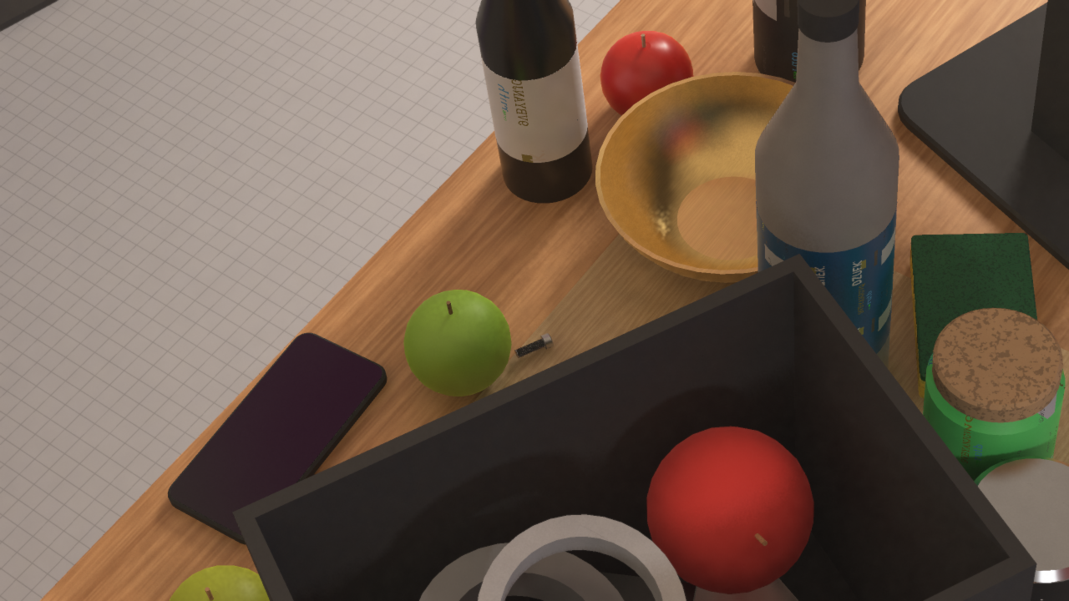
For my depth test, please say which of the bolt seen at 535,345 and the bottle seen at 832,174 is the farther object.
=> The bolt.
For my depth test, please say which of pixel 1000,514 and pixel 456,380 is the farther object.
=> Pixel 456,380.
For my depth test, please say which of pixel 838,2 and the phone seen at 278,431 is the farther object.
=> The phone seen at 278,431.
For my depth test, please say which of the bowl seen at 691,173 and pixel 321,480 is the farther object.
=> The bowl seen at 691,173.
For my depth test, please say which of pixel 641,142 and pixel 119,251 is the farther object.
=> Pixel 119,251.
